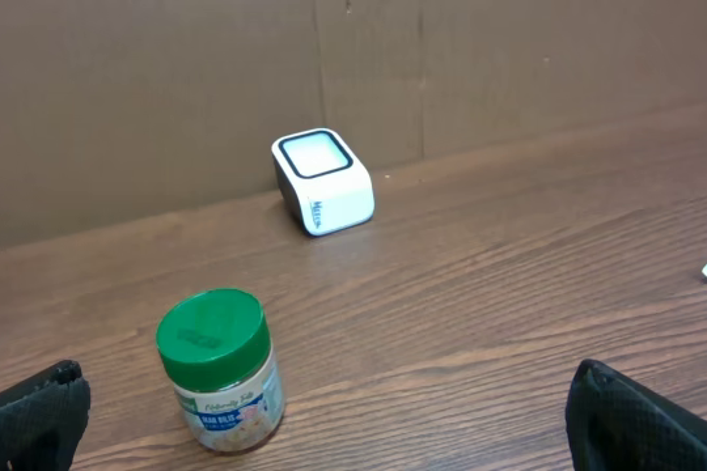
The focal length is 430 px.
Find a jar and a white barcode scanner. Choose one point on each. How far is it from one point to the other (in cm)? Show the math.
Jar: pixel (214, 335), depth ~ 24.3 cm
White barcode scanner: pixel (324, 182), depth ~ 47.5 cm
Gap across the image ~ 13.9 cm
Depth gap = 47.5 - 24.3 = 23.2 cm
Distance = sqrt(gap across the image**2 + depth gap**2) = sqrt(13.9**2 + 23.2**2) = 27.0 cm
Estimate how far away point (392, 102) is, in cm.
61.1
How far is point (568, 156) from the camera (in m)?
0.591
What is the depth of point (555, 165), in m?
0.572
